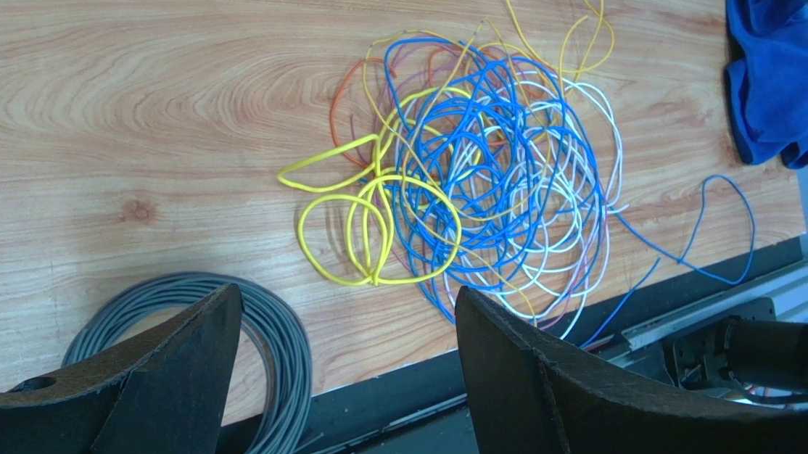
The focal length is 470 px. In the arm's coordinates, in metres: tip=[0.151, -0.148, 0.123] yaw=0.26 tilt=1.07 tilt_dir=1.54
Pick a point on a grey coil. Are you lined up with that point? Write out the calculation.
Grey coil: pixel (271, 324)
Going straight down, the gripper lands at: (253, 299)
Offset right in the picture ~ 0.011 m
Offset up in the picture ~ -0.012 m
Picture right, in the arm's axes = (cos(yaw), sin(yaw)) = (cos(0.26), sin(0.26)) = (0.966, 0.257)
Picture up, in the arm's axes = (-sin(yaw), cos(yaw)) = (-0.257, 0.966)
Move = offset right * picture right + offset up * picture up = 0.011 * (0.966, 0.257) + (-0.012) * (-0.257, 0.966) = (0.014, -0.009) m
New position = tip + move = (0.151, -0.148) + (0.014, -0.009) = (0.165, -0.157) m
Distance to move = sqrt(0.014**2 + (-0.009)**2) = 0.017 m
Lined up (within 0.02 m)? 0.017 < 0.02, so yes
